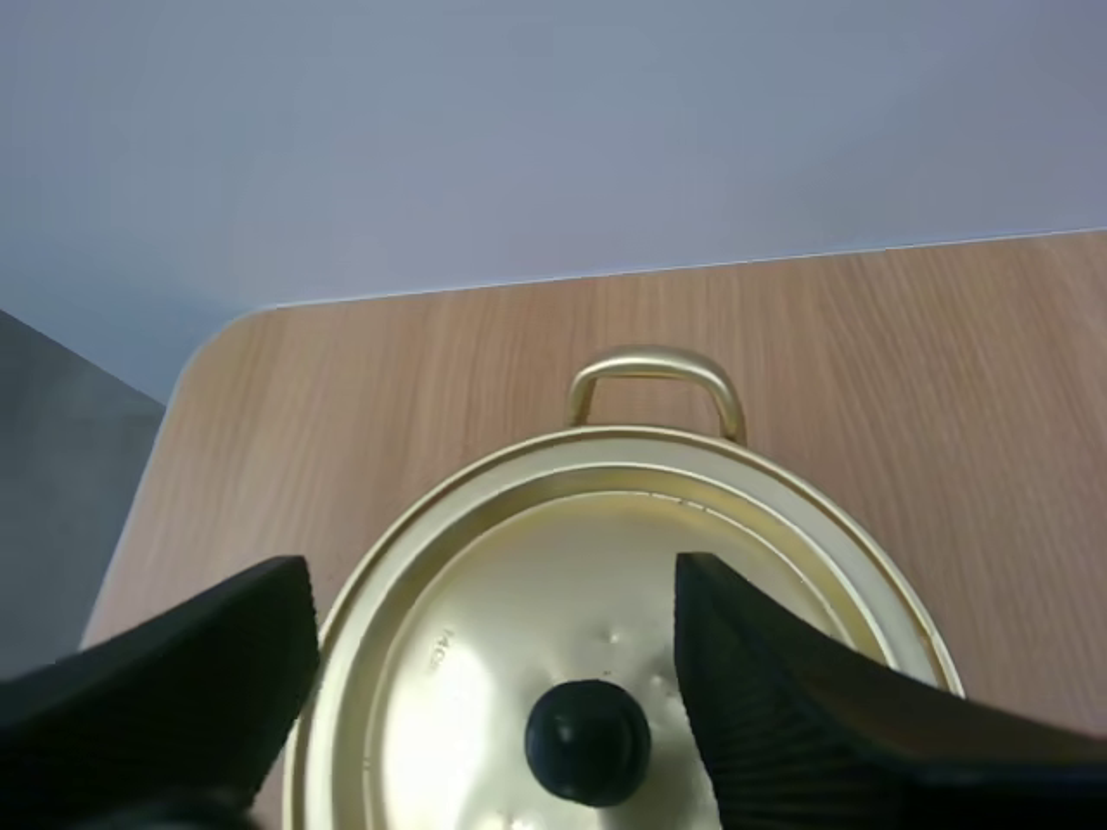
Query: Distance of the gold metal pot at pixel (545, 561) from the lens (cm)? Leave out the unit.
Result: 19.4
